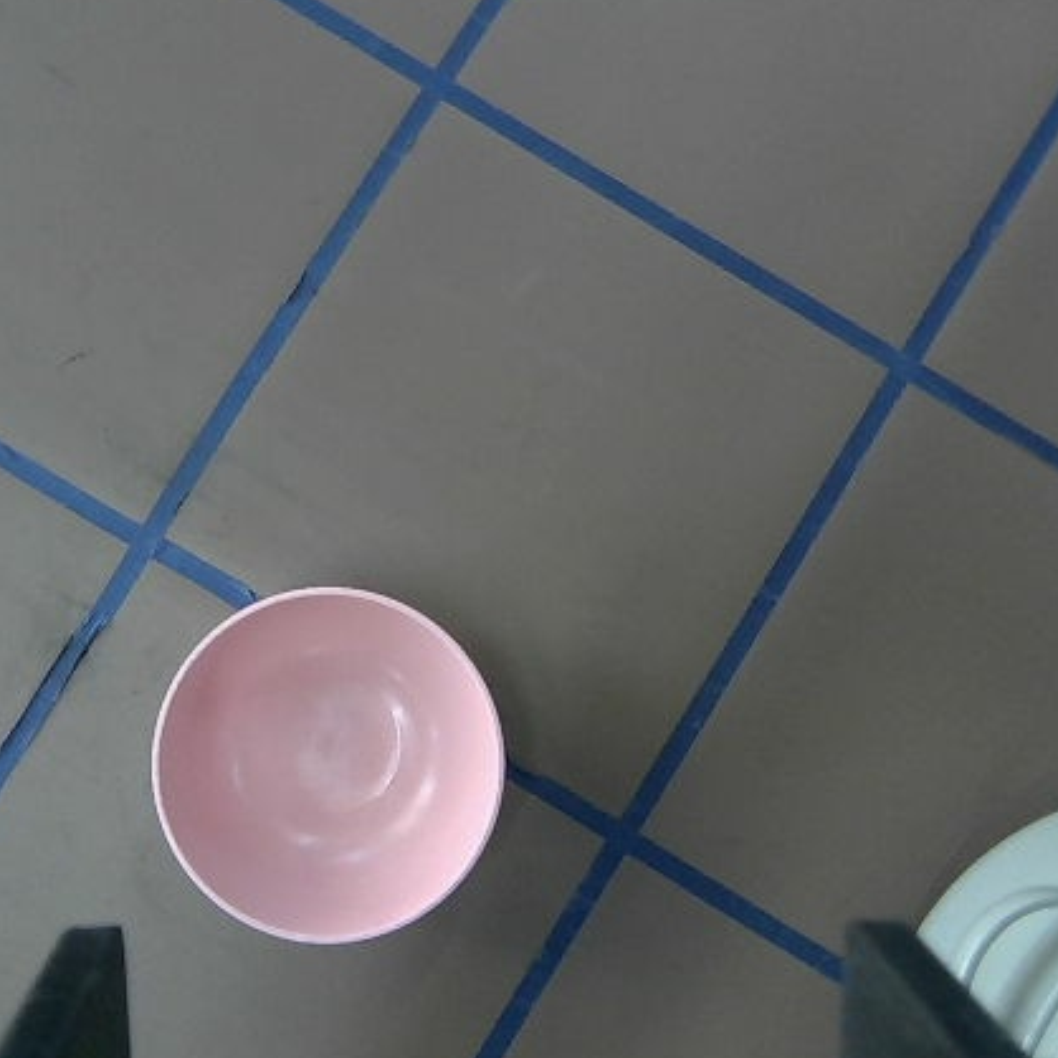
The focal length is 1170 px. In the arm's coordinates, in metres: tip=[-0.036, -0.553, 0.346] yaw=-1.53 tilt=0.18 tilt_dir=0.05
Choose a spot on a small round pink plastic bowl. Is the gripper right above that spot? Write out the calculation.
Small round pink plastic bowl: pixel (325, 732)
Where the gripper would land: (419, 728)
Gap right in the image ~ -0.040 m
Gap up in the image ~ -0.002 m
Image right, in the arm's axes = (cos(yaw), sin(yaw)) = (cos(-1.53), sin(-1.53)) = (0.041, -0.999)
Image up, in the arm's axes = (-sin(yaw), cos(yaw)) = (0.999, 0.041)
Move = gap right * image right + gap up * image up = -0.040 * (0.041, -0.999) + (-0.002) * (0.999, 0.041) = (-0.004, 0.040) m
Target = tip + move = (-0.036, -0.553) + (-0.004, 0.040) = (-0.040, -0.513) m
Length of the move = sqrt((-0.004)**2 + 0.040**2) = 0.040 m
Lined up (within 0.02 m)? 0.040 >= 0.02, so no
